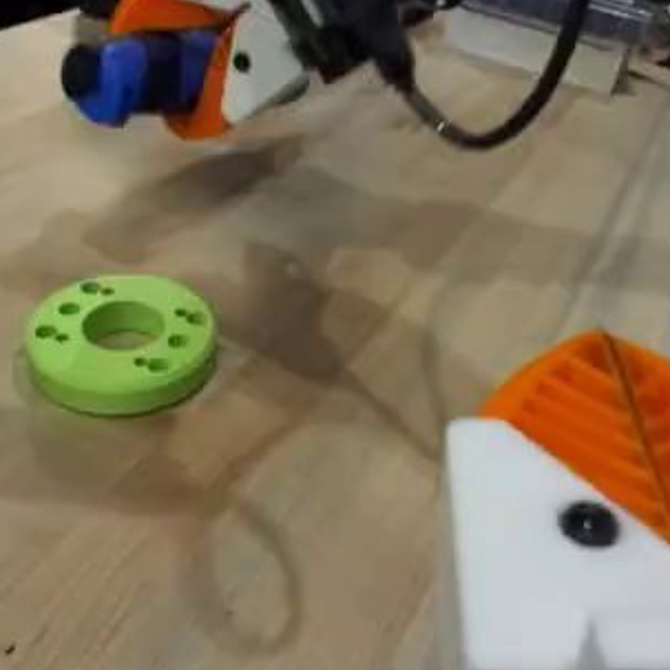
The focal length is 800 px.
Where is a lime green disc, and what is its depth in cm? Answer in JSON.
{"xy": [118, 337], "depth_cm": 40.9}
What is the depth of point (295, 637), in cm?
30.1
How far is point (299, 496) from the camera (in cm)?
35.4
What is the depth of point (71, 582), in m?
0.30
